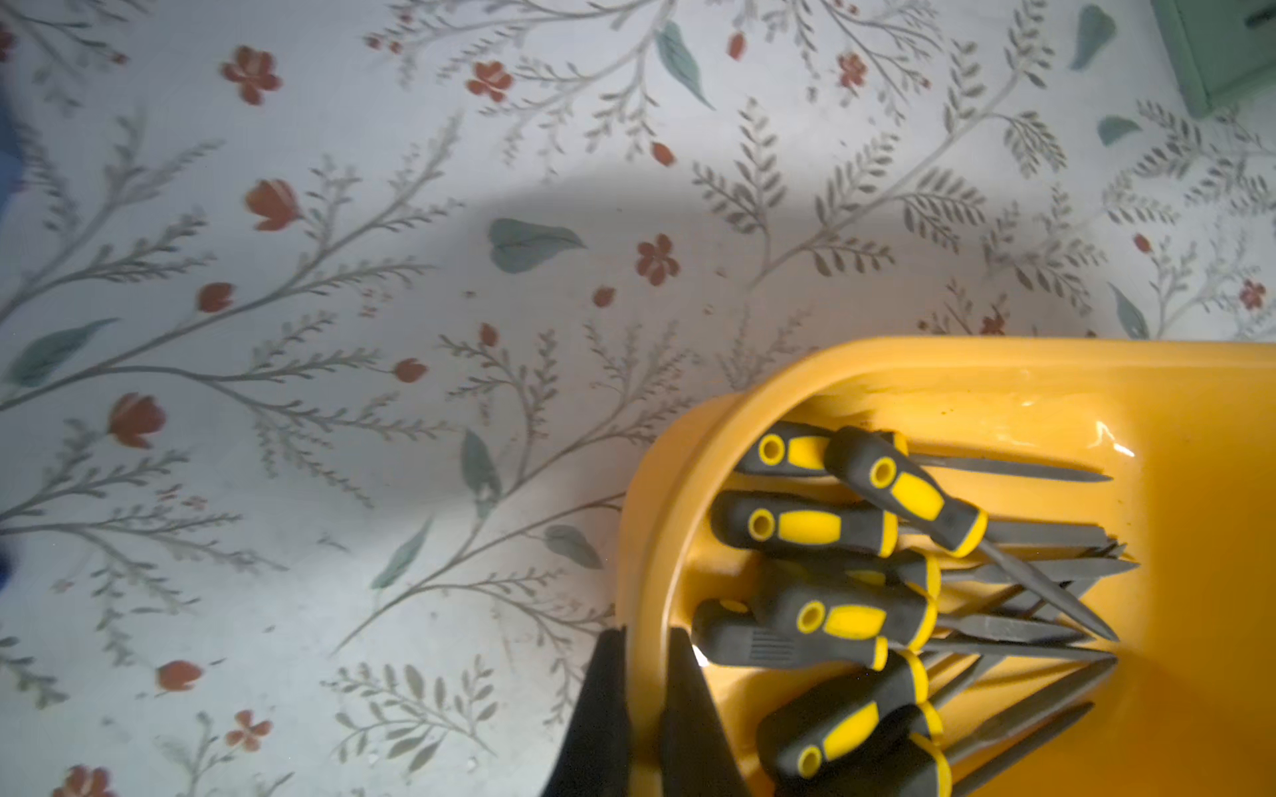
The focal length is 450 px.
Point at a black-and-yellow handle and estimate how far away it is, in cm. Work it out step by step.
Position in the image: (781, 524)
Edge pixels: (801, 553), (807, 498)
Size in the image = sqrt((807 - 801)^2 + (553 - 498)^2) = 55 px
Real size ≈ 1.6 cm
Distance from the camera = focal length * real size / size in the image = 450 * 1.6 / 55 = 13.1 cm
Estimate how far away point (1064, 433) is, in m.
0.161
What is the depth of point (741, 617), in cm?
12.7
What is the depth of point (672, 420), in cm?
16.0
